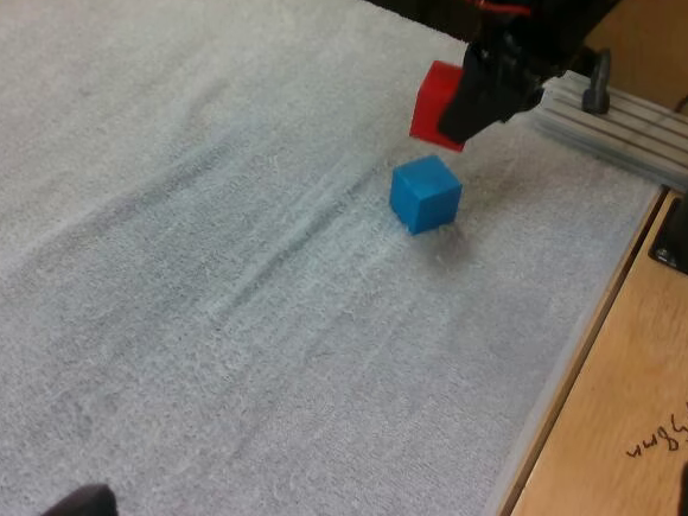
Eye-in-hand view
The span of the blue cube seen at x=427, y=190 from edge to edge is 6.1 centimetres.
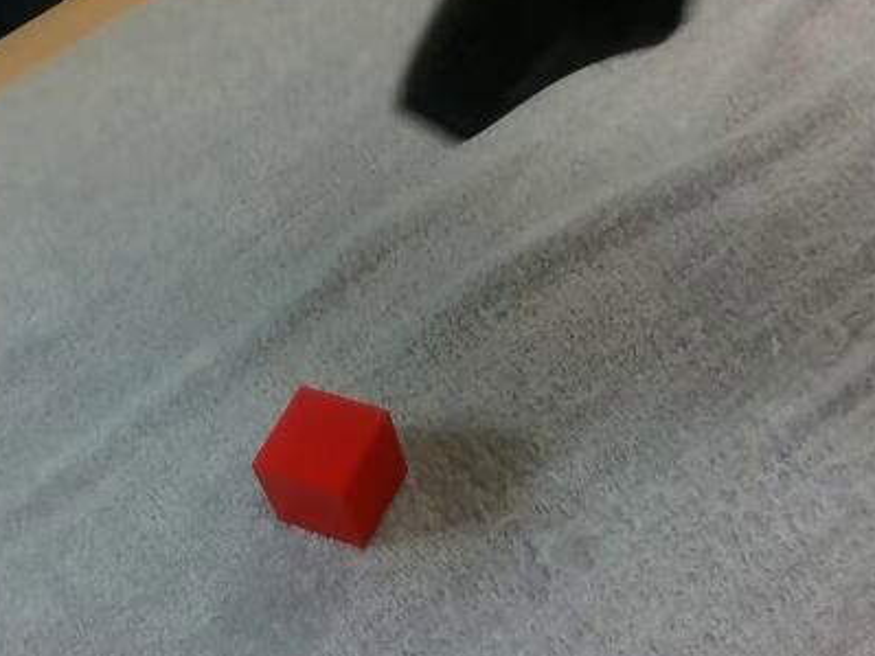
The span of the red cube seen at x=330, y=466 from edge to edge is 5.4 centimetres.
